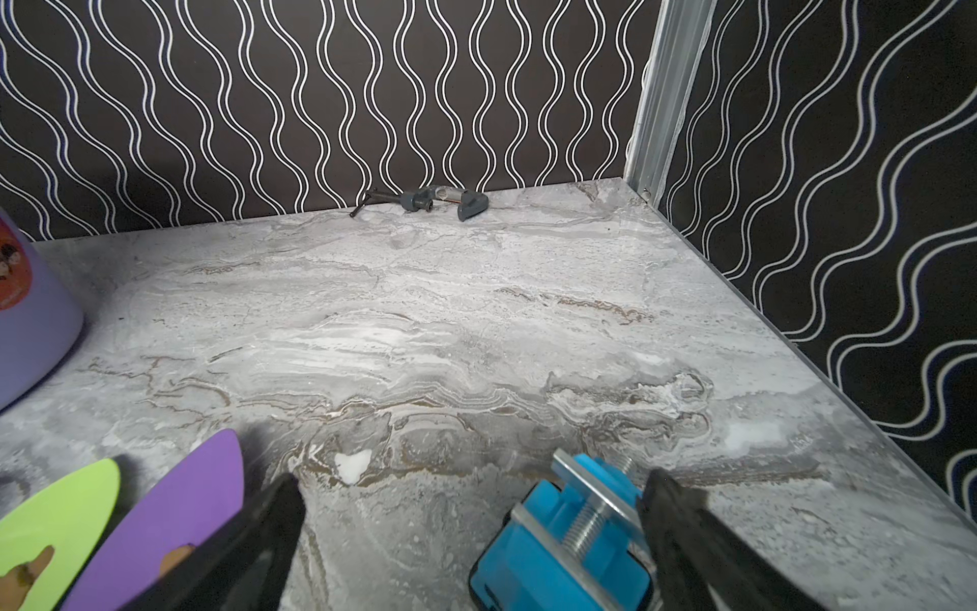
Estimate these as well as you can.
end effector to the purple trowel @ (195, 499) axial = 4.7 centimetres
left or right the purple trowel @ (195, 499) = left
